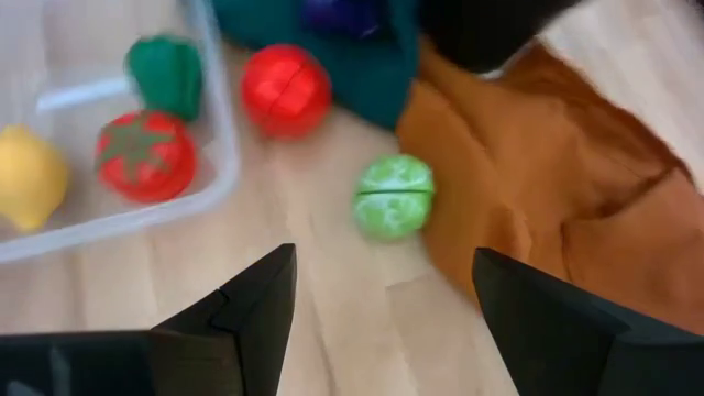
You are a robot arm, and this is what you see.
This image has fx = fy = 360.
To bring the tomato seen at (146, 155) and the gripper together by moving only the tomato seen at (146, 155), which way should it go in the camera view: left or right? Format: JSON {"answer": "right"}
If columns are counted from the image's left edge, is the tomato seen at (146, 155)'s column number minus the red pepper seen at (287, 88)'s positive or negative? Format: JSON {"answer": "negative"}
Which direction, right or left, in the image should the green pepper seen at (166, 68) be carried to place it onto the lemon? Format: JSON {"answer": "left"}
Going left to right through the image, is the green cabbage the first of the green cabbage and the red pepper seen at (287, 88) you would count? Format: JSON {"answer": "no"}
From the camera's perspective, is 'to the right of the lemon' a wrong description of where the green cabbage is? Format: JSON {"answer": "no"}
During a right-to-left gripper sweep in the camera's view, is the green pepper seen at (166, 68) reached before or after the gripper's present spot? Format: JSON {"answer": "after"}
